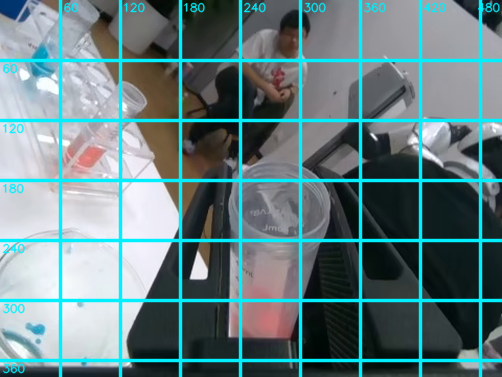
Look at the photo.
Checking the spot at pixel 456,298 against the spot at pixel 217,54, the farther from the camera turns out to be the spot at pixel 217,54.
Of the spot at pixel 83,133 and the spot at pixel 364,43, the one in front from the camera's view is the spot at pixel 83,133.
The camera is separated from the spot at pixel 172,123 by 2.51 m.
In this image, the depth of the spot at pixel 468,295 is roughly 0.64 m.
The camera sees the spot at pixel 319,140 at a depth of 1.92 m.
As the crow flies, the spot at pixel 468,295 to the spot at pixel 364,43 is 2.99 m.
